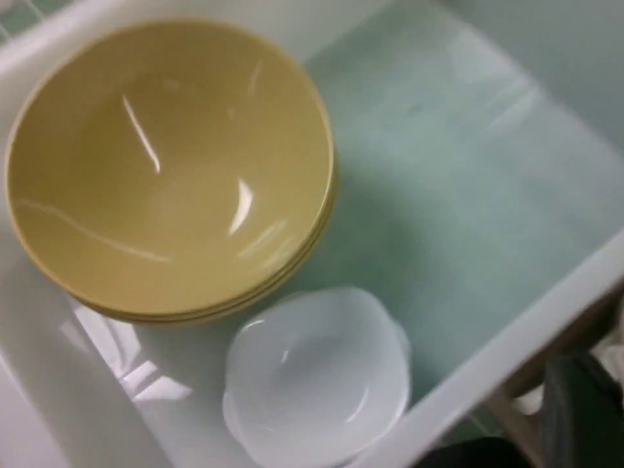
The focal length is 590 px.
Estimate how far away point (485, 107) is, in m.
0.524
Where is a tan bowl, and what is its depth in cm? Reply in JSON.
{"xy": [170, 153], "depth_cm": 45.7}
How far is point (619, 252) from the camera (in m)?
0.312
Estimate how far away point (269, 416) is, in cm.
41.7
